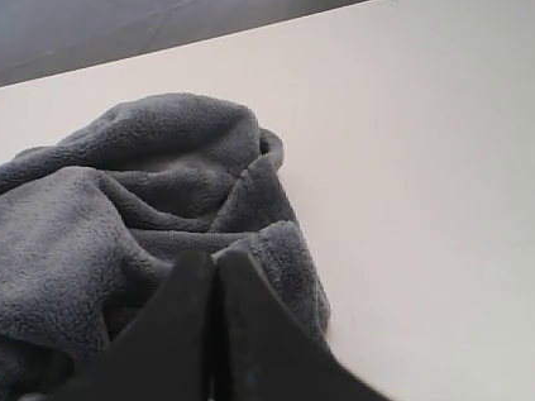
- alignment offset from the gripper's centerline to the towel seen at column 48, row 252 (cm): left: 5.8; down: 3.9
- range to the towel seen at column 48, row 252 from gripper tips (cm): 12.2
